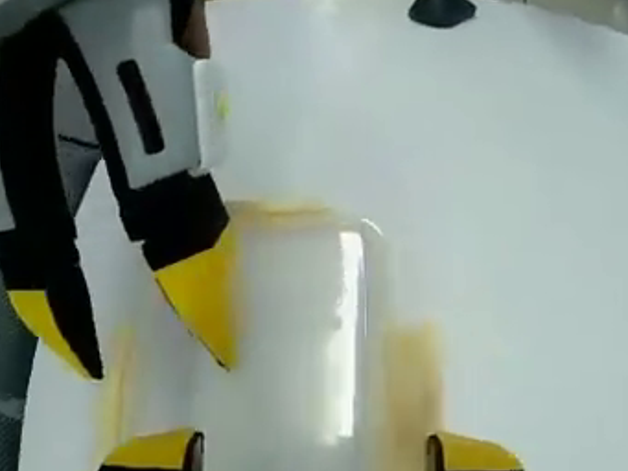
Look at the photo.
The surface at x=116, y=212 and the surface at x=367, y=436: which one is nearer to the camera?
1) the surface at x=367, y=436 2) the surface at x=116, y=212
1
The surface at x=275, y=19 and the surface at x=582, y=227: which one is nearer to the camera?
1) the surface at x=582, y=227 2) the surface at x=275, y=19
1
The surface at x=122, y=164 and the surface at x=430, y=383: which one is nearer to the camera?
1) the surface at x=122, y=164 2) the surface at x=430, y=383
1
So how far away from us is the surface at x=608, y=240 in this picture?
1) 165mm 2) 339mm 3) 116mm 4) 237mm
4
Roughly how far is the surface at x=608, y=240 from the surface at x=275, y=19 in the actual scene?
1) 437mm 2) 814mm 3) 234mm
1
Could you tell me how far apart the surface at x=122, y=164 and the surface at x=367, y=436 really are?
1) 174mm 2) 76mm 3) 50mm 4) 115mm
1
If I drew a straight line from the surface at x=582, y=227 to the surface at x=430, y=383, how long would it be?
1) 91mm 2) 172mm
2
